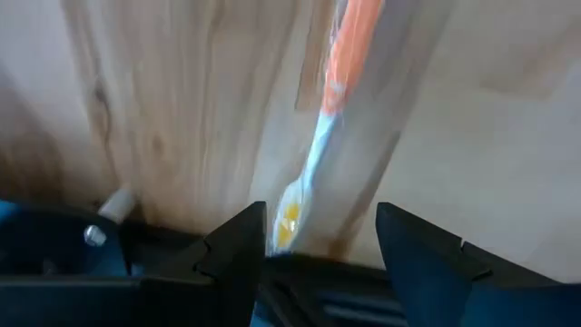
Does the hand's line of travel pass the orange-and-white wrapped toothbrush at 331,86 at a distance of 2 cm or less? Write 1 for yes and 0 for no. 0
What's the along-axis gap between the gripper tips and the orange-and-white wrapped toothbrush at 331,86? Approximately 1.6 cm.
